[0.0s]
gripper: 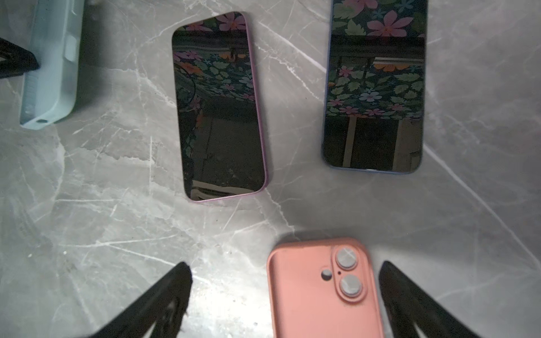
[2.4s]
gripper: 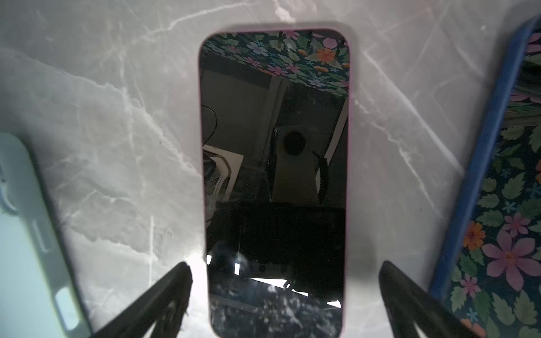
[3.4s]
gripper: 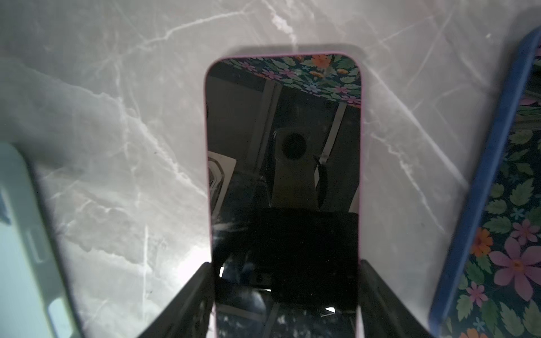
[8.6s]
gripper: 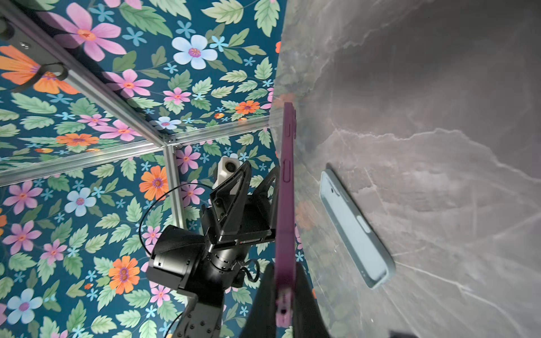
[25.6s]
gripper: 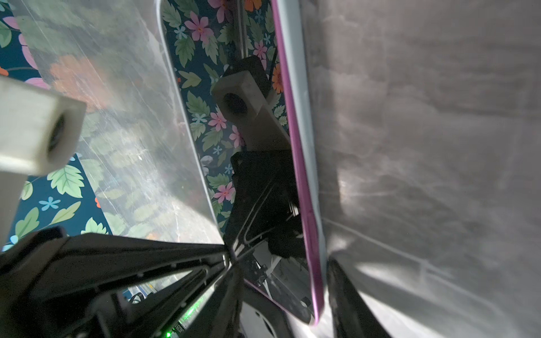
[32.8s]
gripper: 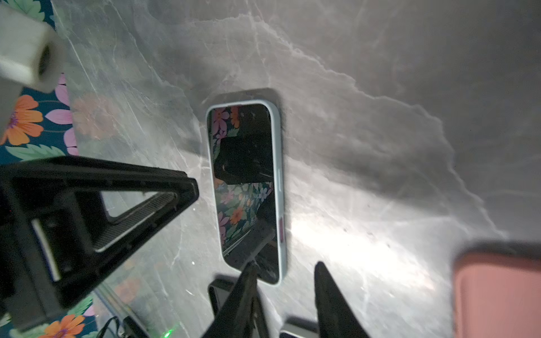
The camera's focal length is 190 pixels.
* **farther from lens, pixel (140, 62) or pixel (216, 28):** pixel (140, 62)
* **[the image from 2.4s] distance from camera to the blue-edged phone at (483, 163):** 8.8 centimetres
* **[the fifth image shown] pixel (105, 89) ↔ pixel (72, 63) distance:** 7.6 centimetres
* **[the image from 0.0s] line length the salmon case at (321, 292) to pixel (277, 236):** 4.8 centimetres
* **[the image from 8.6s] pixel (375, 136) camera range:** 18.6 centimetres
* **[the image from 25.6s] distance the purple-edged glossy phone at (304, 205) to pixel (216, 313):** 4.7 centimetres
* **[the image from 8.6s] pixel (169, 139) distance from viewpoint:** 69.4 centimetres
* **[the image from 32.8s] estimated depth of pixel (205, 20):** 16.7 centimetres
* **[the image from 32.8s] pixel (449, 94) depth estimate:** 9.7 centimetres
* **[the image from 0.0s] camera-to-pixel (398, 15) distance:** 14.4 centimetres
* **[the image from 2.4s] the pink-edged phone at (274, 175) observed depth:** 9.9 centimetres
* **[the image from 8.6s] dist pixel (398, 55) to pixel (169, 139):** 74.6 centimetres
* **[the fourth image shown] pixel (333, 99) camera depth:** 24.4 centimetres
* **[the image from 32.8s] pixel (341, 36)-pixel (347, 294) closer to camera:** pixel (341, 36)
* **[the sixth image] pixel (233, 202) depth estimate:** 17.7 centimetres
